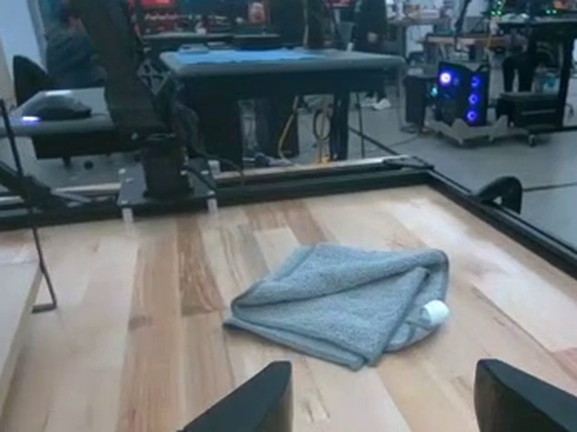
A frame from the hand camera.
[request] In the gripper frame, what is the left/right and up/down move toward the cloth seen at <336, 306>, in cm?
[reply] 0.8 cm to the left, 11.8 cm down
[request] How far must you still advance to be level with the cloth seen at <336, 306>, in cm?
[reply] 32.0 cm
